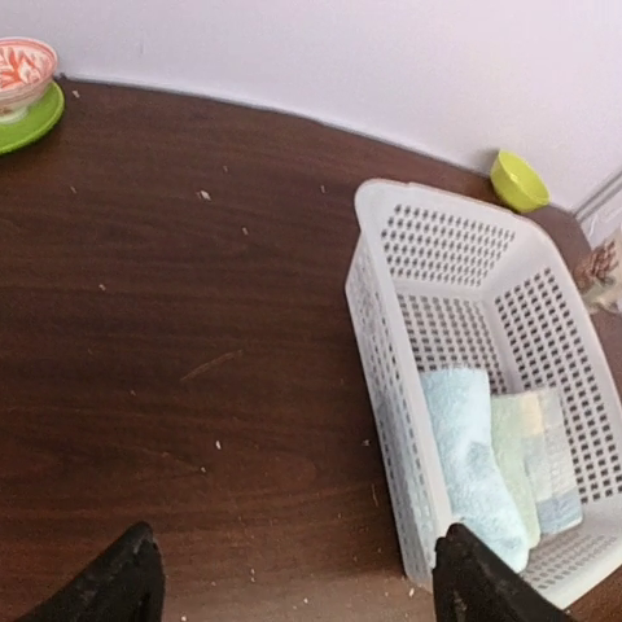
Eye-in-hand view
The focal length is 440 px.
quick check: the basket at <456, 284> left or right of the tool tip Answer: It's right for the basket at <456, 284>.
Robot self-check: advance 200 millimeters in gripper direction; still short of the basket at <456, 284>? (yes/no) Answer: Yes.
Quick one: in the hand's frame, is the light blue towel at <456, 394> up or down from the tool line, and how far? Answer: Move 75 millimeters down.
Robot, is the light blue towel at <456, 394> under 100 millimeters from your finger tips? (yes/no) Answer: No.
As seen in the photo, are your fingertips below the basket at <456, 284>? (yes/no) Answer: Yes.
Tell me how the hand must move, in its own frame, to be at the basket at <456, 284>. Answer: The gripper should go 177 millimeters right, 64 millimeters down and 378 millimeters forward.
